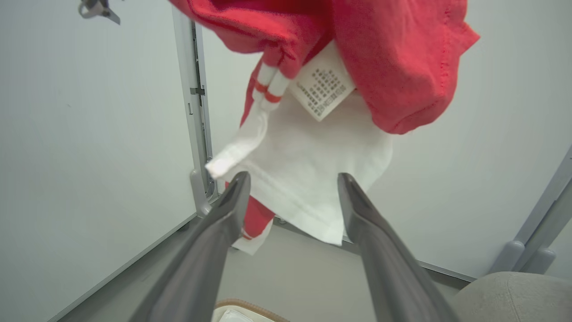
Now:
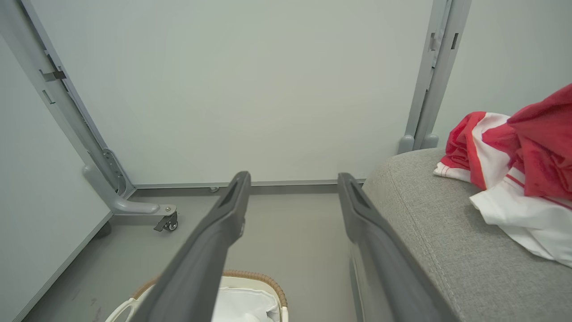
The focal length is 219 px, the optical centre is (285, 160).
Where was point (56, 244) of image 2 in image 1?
[151, 228]
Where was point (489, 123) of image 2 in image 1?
out of view
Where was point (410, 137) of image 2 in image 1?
[520, 244]
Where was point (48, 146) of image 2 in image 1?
[176, 147]
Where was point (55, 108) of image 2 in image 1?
[191, 118]
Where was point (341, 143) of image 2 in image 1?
[434, 224]
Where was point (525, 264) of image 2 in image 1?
out of view
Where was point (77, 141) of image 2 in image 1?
[196, 148]
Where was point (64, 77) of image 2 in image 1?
[203, 94]
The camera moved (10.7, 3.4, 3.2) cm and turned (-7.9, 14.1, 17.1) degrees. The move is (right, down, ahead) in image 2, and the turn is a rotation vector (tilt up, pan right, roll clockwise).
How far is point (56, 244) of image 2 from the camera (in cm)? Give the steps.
In image 1: (151, 228)
Lens distortion: too large to triangulate
Estimated depth ≈ 52.9 cm
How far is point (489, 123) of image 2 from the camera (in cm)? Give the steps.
In image 1: out of view, so can't triangulate
Estimated depth ≈ 30.6 cm
